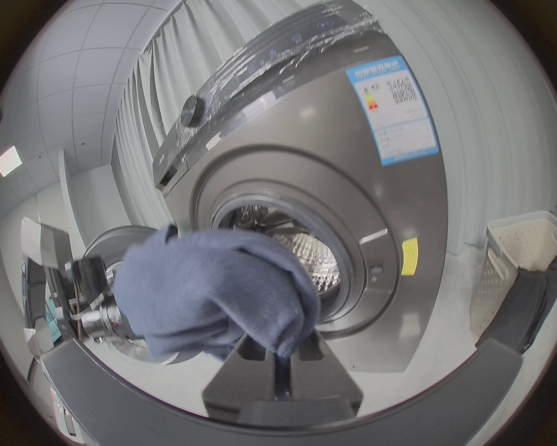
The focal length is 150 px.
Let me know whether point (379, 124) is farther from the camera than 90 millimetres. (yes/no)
Yes.

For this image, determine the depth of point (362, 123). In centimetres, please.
12.5 centimetres.

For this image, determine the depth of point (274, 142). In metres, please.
0.178 metres.

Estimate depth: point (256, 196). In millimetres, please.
230 millimetres.

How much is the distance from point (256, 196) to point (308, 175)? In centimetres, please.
8.9 centimetres.

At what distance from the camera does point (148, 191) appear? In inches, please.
50.0 inches.

